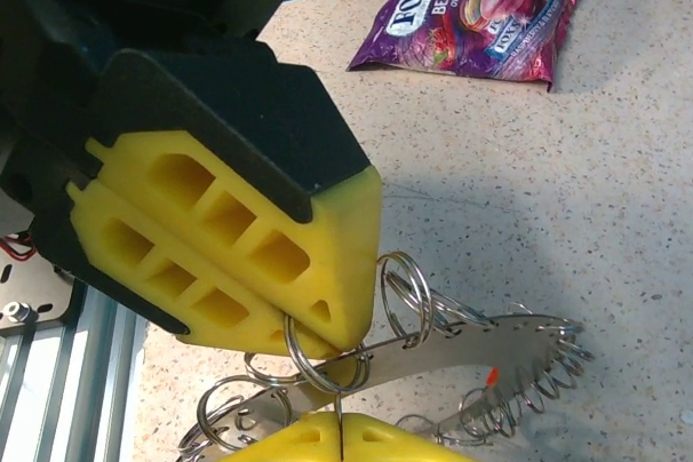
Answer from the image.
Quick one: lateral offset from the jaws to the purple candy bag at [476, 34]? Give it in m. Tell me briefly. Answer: Should be 0.106m to the right.
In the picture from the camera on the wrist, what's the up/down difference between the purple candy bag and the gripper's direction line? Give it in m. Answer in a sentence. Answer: That's 0.084m up, gripper frame.
